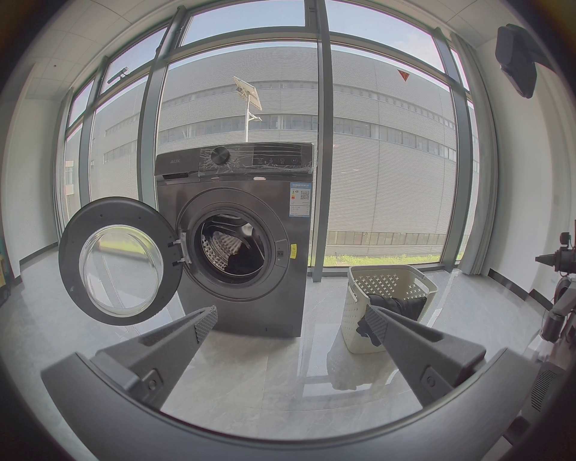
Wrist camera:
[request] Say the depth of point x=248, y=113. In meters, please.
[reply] approx. 0.937 m
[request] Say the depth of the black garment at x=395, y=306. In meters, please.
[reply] approx. 0.437 m
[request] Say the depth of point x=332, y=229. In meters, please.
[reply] approx. 1.196 m
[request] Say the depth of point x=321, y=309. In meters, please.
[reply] approx. 0.878 m
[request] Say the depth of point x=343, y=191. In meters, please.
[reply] approx. 1.111 m
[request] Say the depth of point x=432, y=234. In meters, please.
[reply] approx. 1.207 m
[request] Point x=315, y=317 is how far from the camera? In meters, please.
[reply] approx. 0.814 m
